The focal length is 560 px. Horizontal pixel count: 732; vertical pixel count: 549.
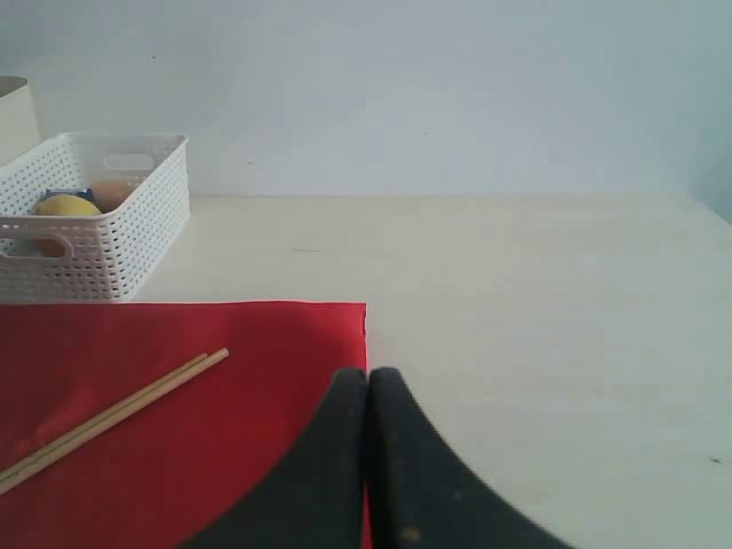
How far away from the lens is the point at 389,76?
62.4 centimetres

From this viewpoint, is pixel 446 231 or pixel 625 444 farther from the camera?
pixel 446 231

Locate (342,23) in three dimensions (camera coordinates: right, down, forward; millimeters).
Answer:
(-22, -241, 595)

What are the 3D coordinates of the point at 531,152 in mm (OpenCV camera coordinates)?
(199, -119, 674)

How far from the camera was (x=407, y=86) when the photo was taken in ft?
2.069

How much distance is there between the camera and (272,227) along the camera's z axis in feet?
2.050

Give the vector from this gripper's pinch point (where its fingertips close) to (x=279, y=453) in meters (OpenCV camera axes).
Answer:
(-0.053, 0.088, 0.222)

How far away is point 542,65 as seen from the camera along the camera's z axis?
61.9 cm

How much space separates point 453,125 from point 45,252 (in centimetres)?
43.6

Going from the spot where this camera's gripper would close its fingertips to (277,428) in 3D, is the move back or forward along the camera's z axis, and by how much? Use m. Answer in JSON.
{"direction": "forward", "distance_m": 0.238}

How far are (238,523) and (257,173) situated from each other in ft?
2.113

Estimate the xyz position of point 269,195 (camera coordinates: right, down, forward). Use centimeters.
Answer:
(-11.8, -7.2, 70.1)

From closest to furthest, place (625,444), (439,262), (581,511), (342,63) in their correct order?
1. (581,511)
2. (625,444)
3. (439,262)
4. (342,63)

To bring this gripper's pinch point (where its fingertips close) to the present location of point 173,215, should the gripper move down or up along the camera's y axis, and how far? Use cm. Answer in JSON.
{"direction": "up", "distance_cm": 7.2}

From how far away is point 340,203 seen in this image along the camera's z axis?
686 mm

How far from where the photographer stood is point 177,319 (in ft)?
1.447

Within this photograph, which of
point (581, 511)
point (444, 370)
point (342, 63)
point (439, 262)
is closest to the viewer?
point (581, 511)

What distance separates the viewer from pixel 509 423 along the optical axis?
37.7cm

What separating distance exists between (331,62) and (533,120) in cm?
24.0

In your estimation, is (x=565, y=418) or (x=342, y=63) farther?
(x=342, y=63)

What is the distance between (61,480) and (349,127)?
45.7cm

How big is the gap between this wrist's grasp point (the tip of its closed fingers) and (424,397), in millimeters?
288

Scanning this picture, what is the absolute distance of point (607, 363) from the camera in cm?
43.3

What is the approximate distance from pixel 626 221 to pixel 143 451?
0.554 meters

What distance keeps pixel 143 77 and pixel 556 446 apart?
0.550 m

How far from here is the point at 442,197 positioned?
70.4 centimetres
